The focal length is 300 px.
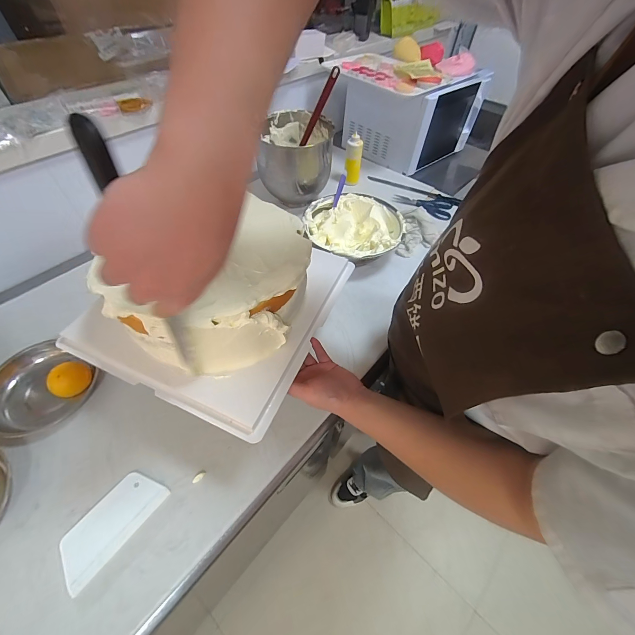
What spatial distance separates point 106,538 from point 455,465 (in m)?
0.493

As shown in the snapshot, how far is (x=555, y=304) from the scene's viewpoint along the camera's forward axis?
0.198 metres

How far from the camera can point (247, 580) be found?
1.079m

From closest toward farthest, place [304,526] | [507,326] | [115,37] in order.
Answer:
[507,326] < [115,37] < [304,526]

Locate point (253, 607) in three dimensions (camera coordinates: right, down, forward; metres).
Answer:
(-0.221, 1.000, 1.034)

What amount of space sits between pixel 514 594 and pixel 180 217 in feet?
5.418

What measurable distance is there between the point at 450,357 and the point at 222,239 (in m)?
0.225

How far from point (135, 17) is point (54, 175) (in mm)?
550

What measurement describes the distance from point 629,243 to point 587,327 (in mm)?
49

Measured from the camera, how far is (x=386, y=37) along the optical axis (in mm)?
1228

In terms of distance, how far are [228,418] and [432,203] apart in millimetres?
904

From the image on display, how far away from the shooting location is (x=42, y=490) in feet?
1.535

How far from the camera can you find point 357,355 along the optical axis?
25.68 inches

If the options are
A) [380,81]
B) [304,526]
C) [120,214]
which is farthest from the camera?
[304,526]

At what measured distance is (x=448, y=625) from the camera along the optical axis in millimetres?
999

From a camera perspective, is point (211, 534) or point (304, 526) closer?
point (211, 534)

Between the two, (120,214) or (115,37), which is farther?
(115,37)

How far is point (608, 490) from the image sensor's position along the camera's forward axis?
197mm

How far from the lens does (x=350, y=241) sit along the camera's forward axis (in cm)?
83.2

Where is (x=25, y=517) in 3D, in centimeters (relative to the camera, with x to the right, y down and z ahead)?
(-43.7, 29.9, 44.9)

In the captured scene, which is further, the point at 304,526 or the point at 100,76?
the point at 304,526

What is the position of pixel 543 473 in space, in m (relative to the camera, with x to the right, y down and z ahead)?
(0.198, 0.137, 0.264)

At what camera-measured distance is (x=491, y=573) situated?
3.810ft
